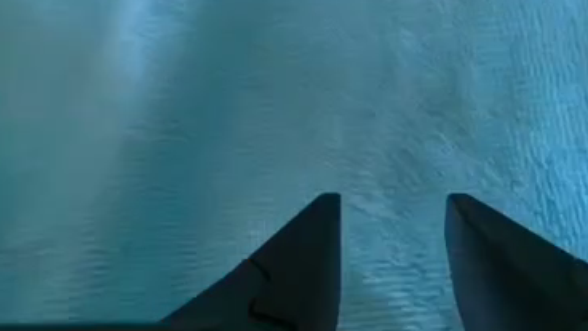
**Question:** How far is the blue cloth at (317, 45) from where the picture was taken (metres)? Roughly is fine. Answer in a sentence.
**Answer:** The distance from the camera to the blue cloth at (317, 45) is 0.13 metres.

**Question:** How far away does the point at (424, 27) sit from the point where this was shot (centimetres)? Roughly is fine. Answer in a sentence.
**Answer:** In this image, the depth of the point at (424, 27) is roughly 13 centimetres.

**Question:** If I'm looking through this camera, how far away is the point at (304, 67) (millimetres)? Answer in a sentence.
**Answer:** From the viewpoint of this photo, the point at (304, 67) is 135 millimetres away.

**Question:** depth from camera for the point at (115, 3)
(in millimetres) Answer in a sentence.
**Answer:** The estimated depth of the point at (115, 3) from the camera is 147 millimetres.

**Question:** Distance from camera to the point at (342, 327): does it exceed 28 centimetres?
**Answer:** no

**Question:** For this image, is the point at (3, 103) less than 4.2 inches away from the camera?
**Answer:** no

